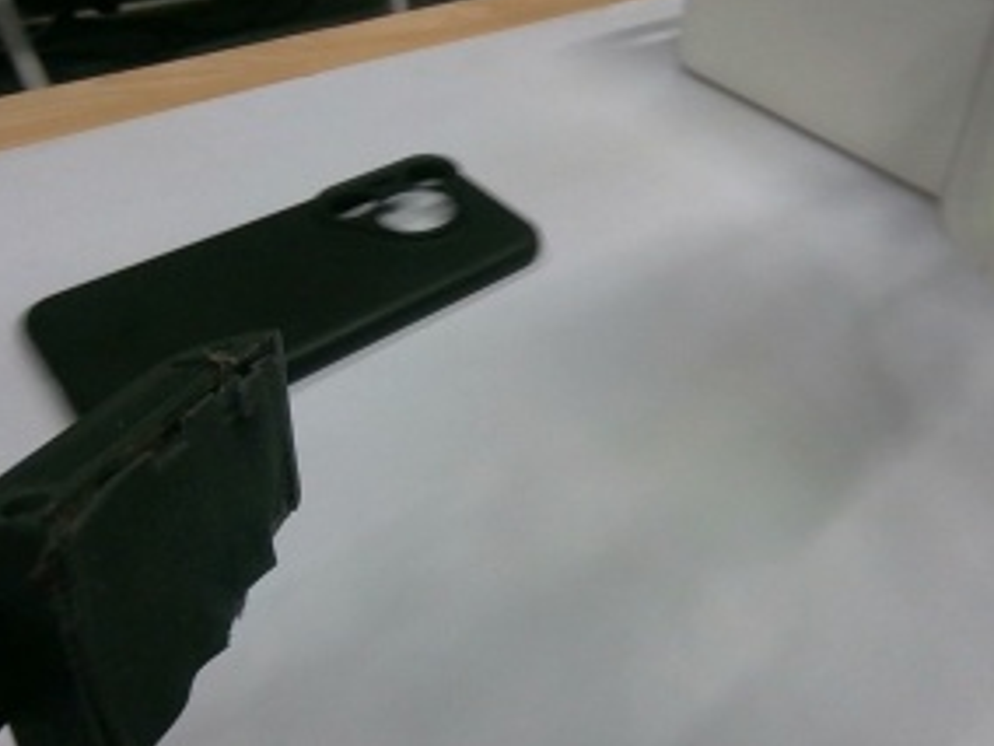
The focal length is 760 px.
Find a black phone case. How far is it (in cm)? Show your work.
Position in the image: (320, 274)
Endpoints: (59, 382), (506, 208)
Size in the image = √((506 - 59)² + (382 - 208)²) = 480 px
Physical size ≈ 15.9 cm
Distance from the camera = focal length × physical size / size in the image = 760 × 15.9 / 480 = 25.2 cm
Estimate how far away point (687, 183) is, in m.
0.345
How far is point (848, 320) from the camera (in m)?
0.286
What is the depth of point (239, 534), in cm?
7.8
